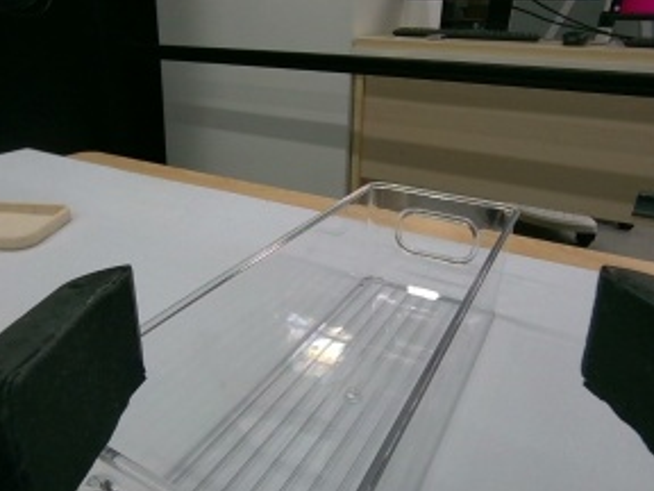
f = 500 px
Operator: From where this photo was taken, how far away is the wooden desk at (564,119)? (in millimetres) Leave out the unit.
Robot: 1289
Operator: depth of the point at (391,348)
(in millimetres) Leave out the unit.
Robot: 285
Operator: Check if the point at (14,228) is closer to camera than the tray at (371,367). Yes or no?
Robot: no
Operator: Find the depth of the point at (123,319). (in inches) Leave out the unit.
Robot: 3.4
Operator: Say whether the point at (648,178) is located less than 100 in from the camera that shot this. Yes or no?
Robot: yes
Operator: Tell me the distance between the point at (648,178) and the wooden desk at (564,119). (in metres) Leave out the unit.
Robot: 0.252
